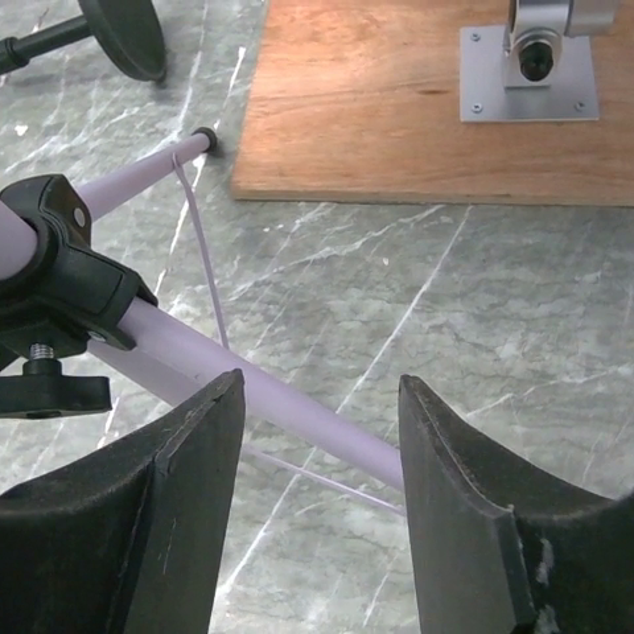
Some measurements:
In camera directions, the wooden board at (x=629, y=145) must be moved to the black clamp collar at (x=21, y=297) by 29.0 centimeters to the left, 11.6 centimeters down and 25.5 centimeters back.
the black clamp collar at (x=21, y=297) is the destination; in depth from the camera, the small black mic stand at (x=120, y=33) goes closer
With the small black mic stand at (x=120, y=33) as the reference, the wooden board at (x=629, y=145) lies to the right in the picture.
